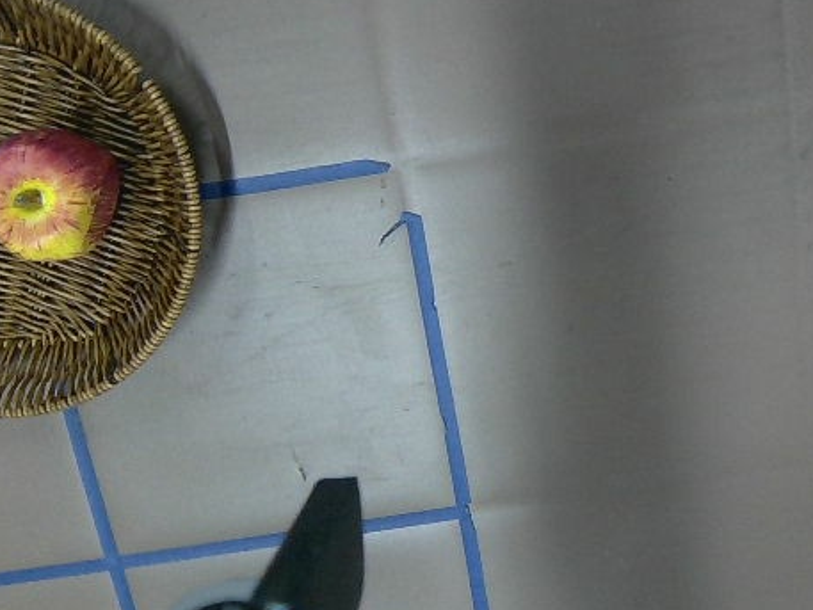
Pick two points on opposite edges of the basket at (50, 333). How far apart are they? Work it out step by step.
Actual span ≈ 21.9 cm
Edge pixels: (78, 13), (78, 402)
Span in pixels = 402 - 13 = 389 px
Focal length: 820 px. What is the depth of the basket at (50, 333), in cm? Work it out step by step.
Distance = focal length × actual span / span in pixels = 820 × 21.9 / 389 = 46.2 cm
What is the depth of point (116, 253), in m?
0.482
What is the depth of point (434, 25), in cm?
48.0
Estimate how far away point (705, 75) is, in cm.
49.8
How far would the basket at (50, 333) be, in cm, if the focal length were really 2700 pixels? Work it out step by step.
Distance = focal length × actual span / span in pixels = 2700 × 21.9 / 389 = 152.0 cm
